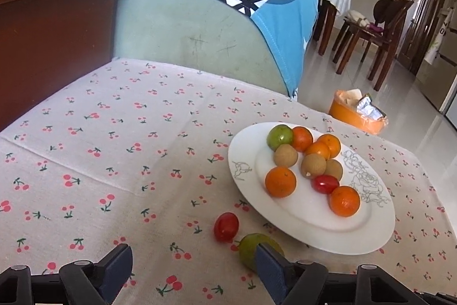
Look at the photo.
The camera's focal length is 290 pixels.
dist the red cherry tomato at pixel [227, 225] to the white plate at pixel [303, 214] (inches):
3.3
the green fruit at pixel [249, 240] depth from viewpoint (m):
0.214
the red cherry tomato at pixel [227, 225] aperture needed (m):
0.020
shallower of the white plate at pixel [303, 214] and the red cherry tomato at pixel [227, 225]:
red cherry tomato
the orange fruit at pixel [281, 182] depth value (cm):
26.5
